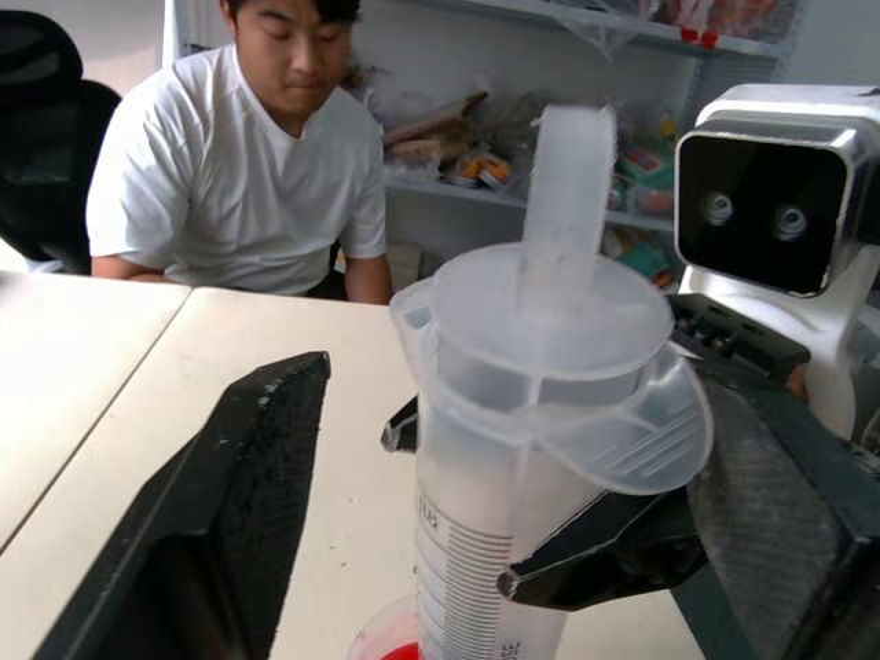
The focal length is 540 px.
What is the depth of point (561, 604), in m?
0.096
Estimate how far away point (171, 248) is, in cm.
80.3
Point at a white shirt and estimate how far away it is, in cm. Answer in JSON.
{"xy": [260, 178], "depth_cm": 85.1}
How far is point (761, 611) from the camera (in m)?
0.070
